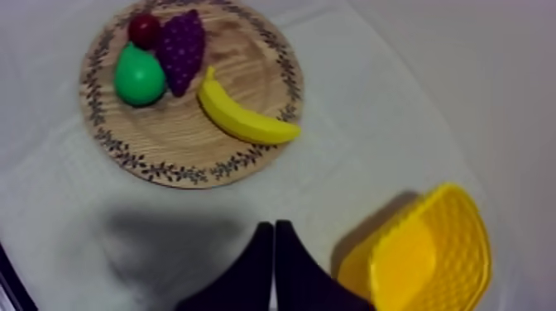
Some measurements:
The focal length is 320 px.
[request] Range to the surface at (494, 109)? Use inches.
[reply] approx. 19.0 in
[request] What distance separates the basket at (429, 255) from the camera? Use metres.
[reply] approx. 0.460 m
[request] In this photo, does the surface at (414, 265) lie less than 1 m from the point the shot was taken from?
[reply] yes
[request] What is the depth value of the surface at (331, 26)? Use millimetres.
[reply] approx. 523 mm
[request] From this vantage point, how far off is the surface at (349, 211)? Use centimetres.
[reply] approx. 43.2 cm
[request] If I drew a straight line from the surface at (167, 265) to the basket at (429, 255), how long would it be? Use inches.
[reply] approx. 15.2 in
